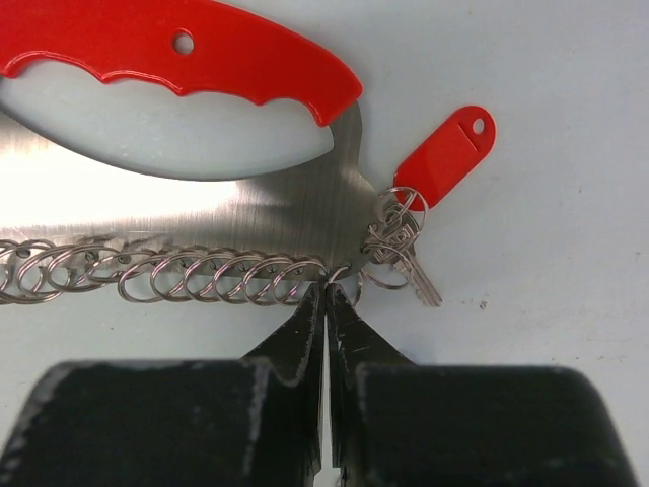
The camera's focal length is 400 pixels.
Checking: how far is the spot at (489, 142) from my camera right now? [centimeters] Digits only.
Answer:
15.6
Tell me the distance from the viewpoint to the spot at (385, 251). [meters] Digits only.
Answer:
0.156
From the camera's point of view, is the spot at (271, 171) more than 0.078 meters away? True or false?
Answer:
True.
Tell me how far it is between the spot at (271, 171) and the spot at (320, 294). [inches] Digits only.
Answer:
1.8
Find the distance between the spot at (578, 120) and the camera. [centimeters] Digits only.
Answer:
16.5
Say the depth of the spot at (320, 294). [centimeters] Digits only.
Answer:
13.0
